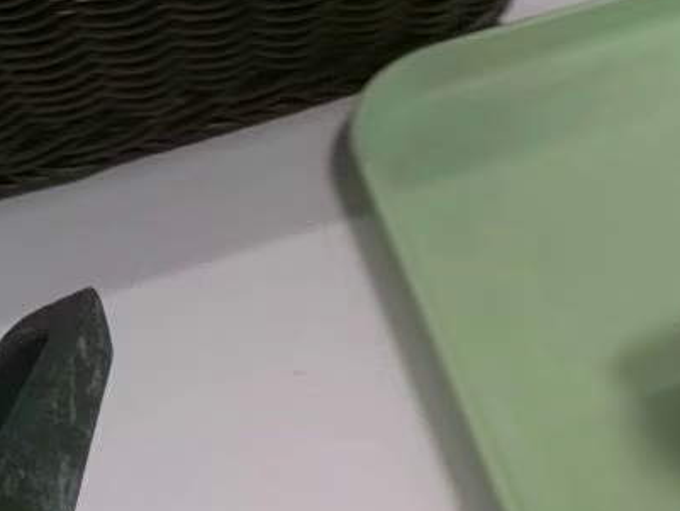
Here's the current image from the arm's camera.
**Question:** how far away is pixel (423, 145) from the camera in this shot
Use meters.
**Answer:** The camera is separated from pixel (423, 145) by 0.317 metres.

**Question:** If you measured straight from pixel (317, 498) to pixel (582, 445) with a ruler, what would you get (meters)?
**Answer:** Pixel (582, 445) lies at a distance from pixel (317, 498) of about 0.063 metres.

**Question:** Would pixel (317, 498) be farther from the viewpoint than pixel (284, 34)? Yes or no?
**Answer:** No

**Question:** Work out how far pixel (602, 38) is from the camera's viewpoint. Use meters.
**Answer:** From the lens, pixel (602, 38) is about 0.333 metres away.

